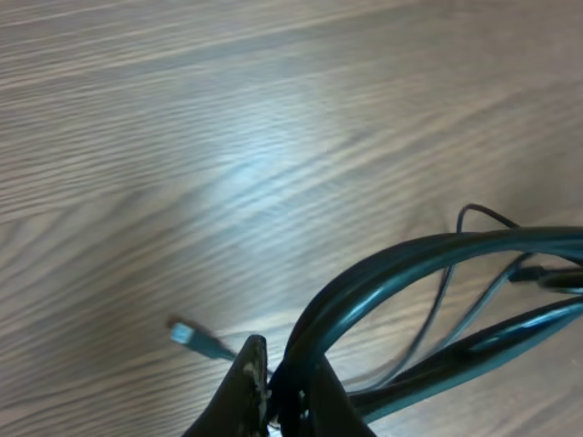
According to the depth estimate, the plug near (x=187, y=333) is 29.7 cm from the camera.
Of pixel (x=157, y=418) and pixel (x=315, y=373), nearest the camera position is pixel (x=315, y=373).
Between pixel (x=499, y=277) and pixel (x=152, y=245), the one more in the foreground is pixel (x=152, y=245).
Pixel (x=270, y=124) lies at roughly 31.3 cm from the camera.
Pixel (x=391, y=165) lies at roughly 33.4 cm from the camera.
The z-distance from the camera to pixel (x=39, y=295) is 27.8 cm.
